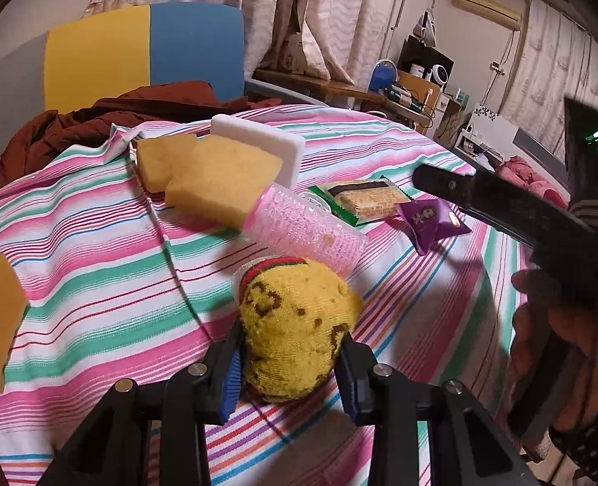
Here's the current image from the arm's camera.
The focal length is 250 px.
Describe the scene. A black gripper reaches over a bed with a striped cover, where several small items lie, including sponge-like blocks, a pink translucent cylinder and small packets. A hand holds a black device at the right. Behind the bed are patterned curtains and cluttered furniture.
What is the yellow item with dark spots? It looks like a rolled-up knitted sock or similar bundle of fabric.
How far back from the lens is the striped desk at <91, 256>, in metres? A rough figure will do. The camera sees the striped desk at <91, 256> at a depth of 0.13 m.
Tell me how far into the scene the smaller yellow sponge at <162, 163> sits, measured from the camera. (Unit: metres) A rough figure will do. The smaller yellow sponge at <162, 163> is at a depth of 0.18 m.
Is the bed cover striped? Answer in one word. Yes
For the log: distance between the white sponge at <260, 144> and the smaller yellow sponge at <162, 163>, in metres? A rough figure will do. The Euclidean distance from the white sponge at <260, 144> to the smaller yellow sponge at <162, 163> measures 0.09 m.
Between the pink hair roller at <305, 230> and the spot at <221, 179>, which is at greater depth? Between the spot at <221, 179> and the pink hair roller at <305, 230>, the one that lies farther from the camera is the spot at <221, 179>.
